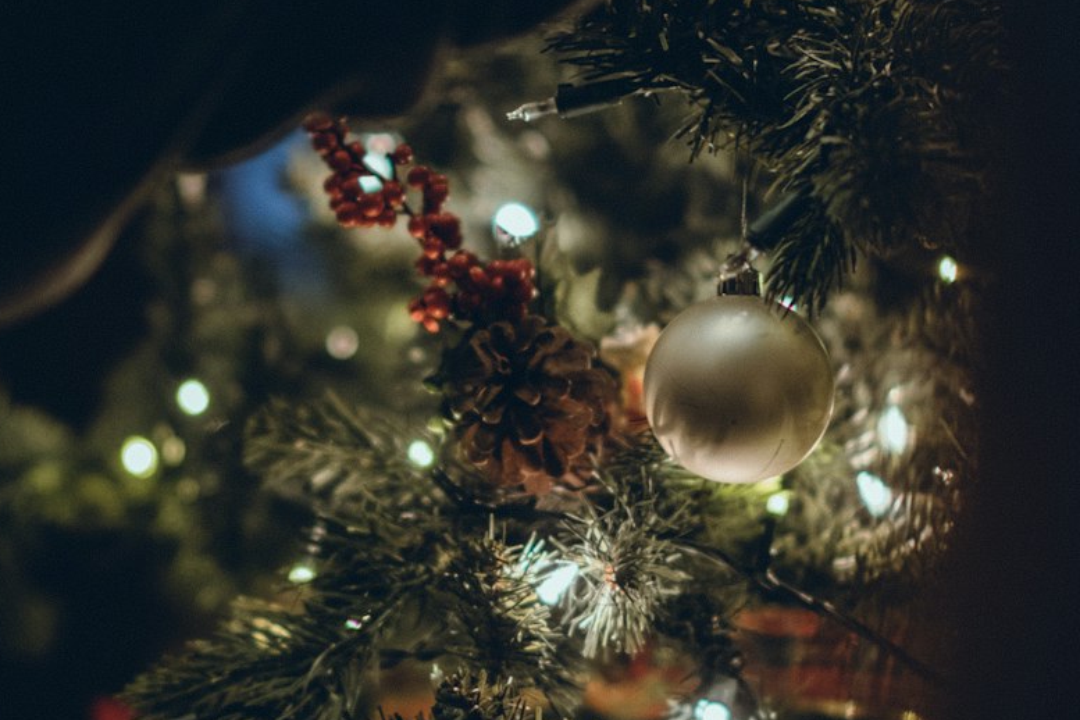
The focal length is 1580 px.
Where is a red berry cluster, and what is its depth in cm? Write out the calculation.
Position in the image: (426, 225)
Edge pixels: (310, 120), (513, 320)
Apparent size = sqrt((513 - 310)^2 + (320 - 120)^2) = 285 px
Actual size ≈ 10.1 cm
Distance = focal length * actual size / apparent size = 1580 * 10.1 / 285 = 56.0 cm
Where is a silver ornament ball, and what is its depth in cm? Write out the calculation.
Position in the image: (738, 388)
Edge pixels: (645, 370), (833, 409)
Apparent size = sqrt((833 - 645)^2 + (409 - 370)^2) = 192 px
Actual size ≈ 5.8 cm
Distance = focal length * actual size / apparent size = 1580 * 5.8 / 192 = 47.7 cm
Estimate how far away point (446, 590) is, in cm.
53.7
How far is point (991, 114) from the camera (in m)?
0.461
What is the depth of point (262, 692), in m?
0.527
